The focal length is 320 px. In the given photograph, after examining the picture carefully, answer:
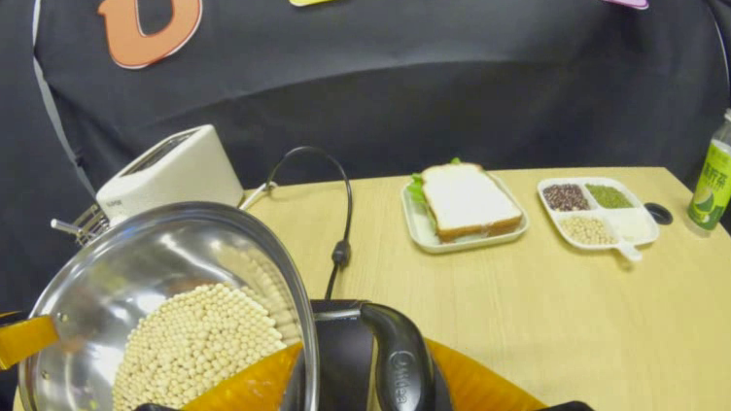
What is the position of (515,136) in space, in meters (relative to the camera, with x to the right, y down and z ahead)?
(0.308, -0.164, 0.582)

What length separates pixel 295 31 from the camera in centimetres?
50.2

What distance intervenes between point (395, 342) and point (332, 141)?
1.849 ft

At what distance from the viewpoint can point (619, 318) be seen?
0.221m

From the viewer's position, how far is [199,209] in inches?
7.85

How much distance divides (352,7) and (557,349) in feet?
2.122

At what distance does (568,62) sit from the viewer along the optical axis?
0.467m

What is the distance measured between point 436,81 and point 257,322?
53.8 centimetres

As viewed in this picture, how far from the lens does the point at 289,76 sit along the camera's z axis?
552mm

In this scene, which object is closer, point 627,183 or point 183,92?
point 627,183

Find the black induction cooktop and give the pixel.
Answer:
(336, 372)

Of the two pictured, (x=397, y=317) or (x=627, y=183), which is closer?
(x=397, y=317)

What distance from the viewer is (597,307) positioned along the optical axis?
24.2cm

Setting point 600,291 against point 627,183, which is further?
point 627,183

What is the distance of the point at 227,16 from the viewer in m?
0.472

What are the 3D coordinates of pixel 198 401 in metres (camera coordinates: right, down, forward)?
(-0.055, 0.073, 0.074)

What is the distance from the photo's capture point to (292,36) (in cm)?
50.7

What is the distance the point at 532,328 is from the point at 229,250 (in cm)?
27.4
